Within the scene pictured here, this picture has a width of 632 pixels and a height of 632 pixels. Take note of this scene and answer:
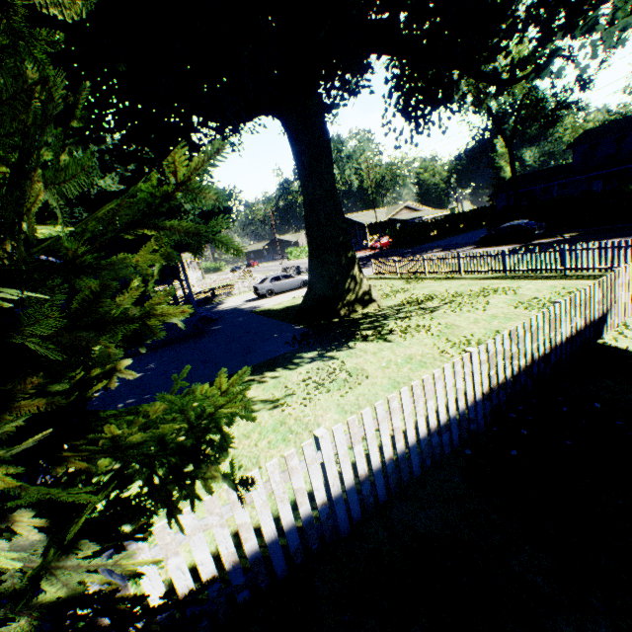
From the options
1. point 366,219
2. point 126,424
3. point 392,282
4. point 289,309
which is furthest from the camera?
point 366,219

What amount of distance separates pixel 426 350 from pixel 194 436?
312 inches

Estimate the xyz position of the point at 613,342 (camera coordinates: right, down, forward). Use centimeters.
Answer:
(692, 61, 734)

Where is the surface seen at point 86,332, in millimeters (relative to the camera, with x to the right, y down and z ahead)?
(-1750, 124, 2408)

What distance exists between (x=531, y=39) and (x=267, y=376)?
12.7 metres

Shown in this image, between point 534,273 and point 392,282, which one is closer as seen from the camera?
point 534,273

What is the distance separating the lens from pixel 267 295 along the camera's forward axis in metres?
24.8

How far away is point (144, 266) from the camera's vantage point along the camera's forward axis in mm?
2475

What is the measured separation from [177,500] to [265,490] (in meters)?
0.89

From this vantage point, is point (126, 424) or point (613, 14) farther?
point (613, 14)

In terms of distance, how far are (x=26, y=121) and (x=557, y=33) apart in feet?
52.7

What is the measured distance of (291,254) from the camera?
72375mm

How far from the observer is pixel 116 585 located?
8.68 ft

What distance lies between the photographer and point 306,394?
7949 mm

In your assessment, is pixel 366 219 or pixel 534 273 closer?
pixel 534 273

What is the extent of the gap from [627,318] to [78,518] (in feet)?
38.5

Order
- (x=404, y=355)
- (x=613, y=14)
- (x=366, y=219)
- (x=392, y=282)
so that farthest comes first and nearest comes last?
(x=366, y=219) > (x=392, y=282) > (x=613, y=14) > (x=404, y=355)

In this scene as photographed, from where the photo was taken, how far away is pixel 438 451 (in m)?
4.83

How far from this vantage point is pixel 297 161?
13.9 m

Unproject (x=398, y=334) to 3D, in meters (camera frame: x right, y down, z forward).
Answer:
(2.83, 0.63, 10.86)

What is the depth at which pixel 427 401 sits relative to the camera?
4.57 meters

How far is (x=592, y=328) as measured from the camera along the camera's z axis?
23.6 feet

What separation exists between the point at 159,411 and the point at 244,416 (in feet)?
2.89
